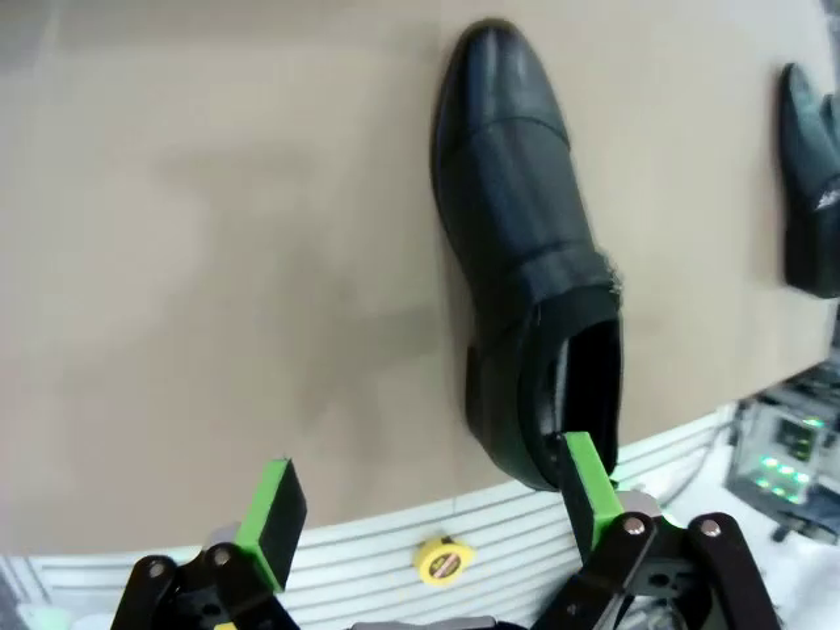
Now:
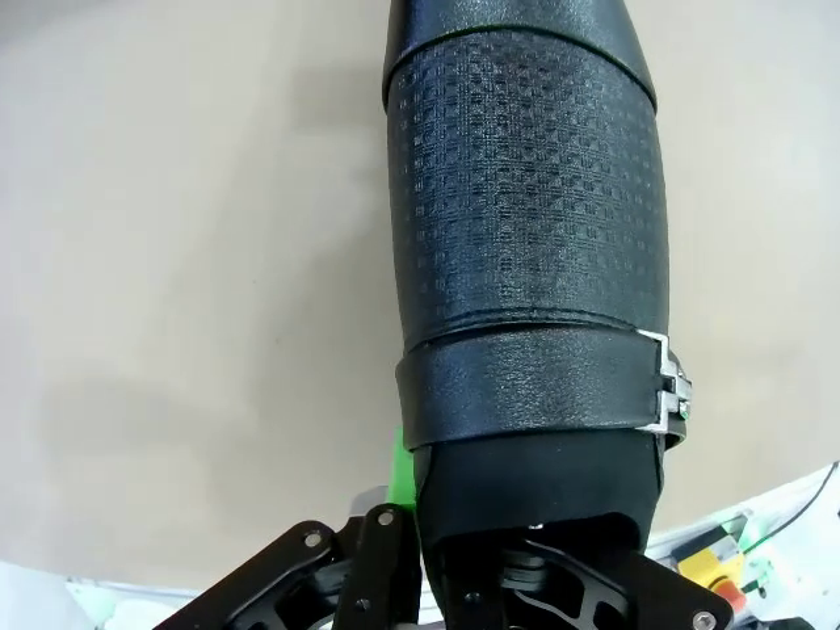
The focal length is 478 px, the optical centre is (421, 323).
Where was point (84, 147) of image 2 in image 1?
[202, 139]
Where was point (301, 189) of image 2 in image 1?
[363, 192]
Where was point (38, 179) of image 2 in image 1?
[152, 156]
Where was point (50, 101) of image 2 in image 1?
[174, 97]
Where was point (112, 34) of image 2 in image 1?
[236, 60]
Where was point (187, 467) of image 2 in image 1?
[241, 408]
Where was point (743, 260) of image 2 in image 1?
[618, 253]
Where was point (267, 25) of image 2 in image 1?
[351, 83]
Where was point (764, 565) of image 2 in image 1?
hidden
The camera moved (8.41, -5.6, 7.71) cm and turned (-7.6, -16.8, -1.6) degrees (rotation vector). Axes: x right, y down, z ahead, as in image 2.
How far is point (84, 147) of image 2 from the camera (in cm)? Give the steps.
Same point in image 1: (202, 139)
Lens distortion: too large to triangulate
Estimated depth ~ 13.9 cm
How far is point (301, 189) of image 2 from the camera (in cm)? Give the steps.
Same point in image 1: (363, 192)
Lens distortion: small
Corrected for the turn = (363, 192) rotated by (7.6, 16.8, 1.6) degrees = (510, 119)
Disparity in x = 510 - 301 = 209 px
Pixels from centre = 510 - 421 = 89 px
Depth = (focal length * move right - pixels from centre * move ahead) / disparity = (478 * 8.41 - 89 * 7.71) / 209 = (4019.98 - 686.19) / 209 = 3333.79 / 209 = 16.0 cm
